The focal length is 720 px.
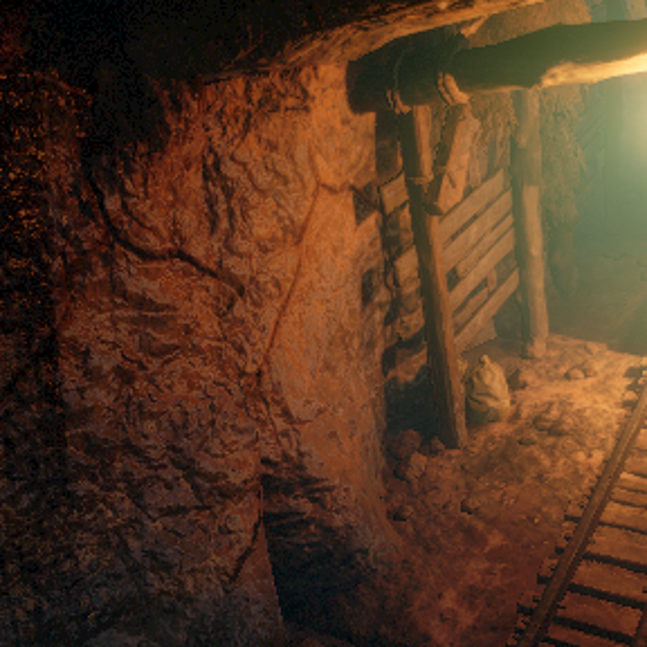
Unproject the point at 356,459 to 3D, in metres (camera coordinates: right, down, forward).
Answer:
(0.30, 1.34, 6.91)

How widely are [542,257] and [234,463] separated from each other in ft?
18.6

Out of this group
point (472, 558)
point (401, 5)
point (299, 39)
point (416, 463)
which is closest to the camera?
point (401, 5)

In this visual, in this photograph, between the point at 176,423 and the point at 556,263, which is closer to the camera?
the point at 176,423

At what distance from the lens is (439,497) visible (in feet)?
24.4

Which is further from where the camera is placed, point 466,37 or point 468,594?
point 466,37

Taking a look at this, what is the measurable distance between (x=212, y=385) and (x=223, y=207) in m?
1.30

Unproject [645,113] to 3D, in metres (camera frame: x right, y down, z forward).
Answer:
(5.91, -3.74, 15.12)

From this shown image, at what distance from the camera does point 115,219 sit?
450 centimetres

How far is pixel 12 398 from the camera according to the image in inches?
162

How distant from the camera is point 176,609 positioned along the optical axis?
199 inches

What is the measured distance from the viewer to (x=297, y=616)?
6342 millimetres

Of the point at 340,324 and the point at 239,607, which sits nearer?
the point at 239,607

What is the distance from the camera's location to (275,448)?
5878 mm

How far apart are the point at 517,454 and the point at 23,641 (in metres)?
5.32

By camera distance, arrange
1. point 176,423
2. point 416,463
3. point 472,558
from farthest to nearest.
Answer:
1. point 416,463
2. point 472,558
3. point 176,423

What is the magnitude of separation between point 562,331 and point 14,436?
25.9 ft

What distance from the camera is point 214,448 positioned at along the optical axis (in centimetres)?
535

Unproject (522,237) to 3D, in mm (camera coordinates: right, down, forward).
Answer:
(2378, -971, 9475)

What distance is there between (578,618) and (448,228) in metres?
4.08

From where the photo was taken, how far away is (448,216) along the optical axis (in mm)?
7922

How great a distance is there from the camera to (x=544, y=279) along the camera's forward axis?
32.1 ft

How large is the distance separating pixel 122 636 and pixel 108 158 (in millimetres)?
3287
